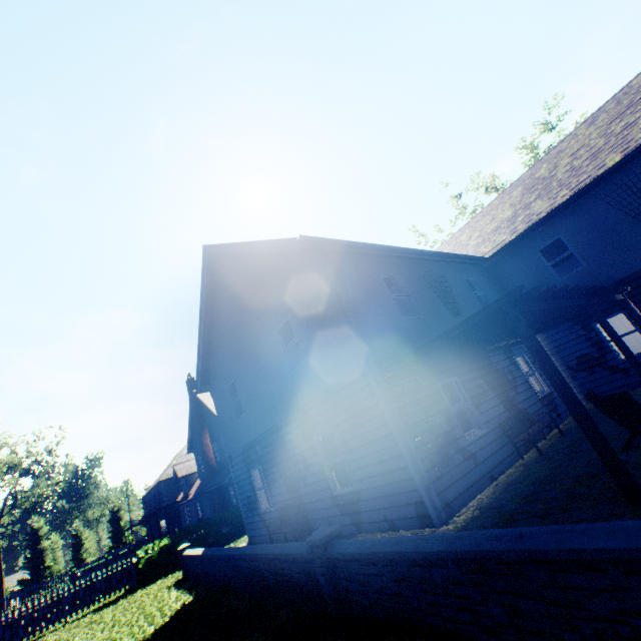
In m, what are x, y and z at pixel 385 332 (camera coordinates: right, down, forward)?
(1.69, 0.30, 8.38)

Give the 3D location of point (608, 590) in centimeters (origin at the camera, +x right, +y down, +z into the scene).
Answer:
(200, 188, 223)

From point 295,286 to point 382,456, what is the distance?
505 cm

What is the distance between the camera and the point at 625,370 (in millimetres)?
11359

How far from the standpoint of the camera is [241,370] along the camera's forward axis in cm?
1269

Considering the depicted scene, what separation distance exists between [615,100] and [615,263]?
874cm

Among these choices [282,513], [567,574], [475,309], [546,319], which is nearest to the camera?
[567,574]

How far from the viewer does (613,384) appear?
11.6 m

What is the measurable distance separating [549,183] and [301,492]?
1622 cm

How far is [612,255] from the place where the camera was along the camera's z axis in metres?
11.4

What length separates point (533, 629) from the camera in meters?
2.62

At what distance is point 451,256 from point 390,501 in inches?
354

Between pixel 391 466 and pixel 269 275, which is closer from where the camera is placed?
pixel 391 466

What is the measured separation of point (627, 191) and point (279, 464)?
15.1m

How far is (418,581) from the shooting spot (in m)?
3.50

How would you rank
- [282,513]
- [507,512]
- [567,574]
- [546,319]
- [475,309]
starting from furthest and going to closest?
1. [475,309]
2. [282,513]
3. [546,319]
4. [507,512]
5. [567,574]

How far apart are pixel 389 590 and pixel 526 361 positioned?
1090 centimetres

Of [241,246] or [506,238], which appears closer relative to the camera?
[241,246]

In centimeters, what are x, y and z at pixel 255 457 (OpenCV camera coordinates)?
(-247, 522, 1224)

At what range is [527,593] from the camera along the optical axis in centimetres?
264

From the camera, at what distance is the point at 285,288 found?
9.81 metres

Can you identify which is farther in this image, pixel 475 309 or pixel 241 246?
pixel 475 309

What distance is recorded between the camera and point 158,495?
149 ft
